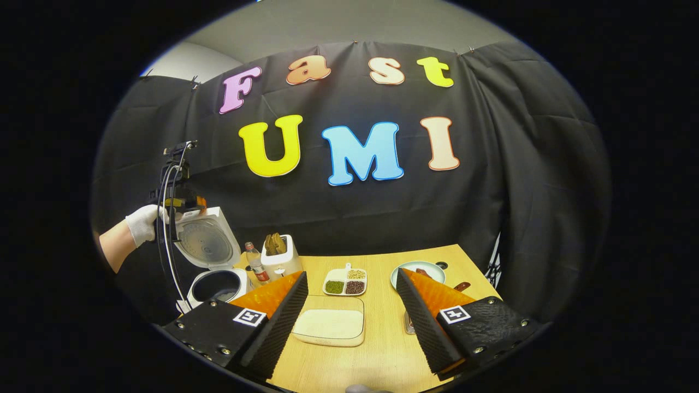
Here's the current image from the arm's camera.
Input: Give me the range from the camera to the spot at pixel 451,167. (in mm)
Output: ~764 mm.
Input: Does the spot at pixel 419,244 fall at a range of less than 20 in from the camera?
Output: Nope.
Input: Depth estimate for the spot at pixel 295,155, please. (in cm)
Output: ~76 cm.
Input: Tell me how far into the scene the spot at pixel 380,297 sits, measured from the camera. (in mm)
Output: ~499 mm.
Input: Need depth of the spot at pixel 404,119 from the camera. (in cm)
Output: ~74 cm.
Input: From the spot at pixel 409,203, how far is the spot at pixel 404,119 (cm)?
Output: ~46 cm.
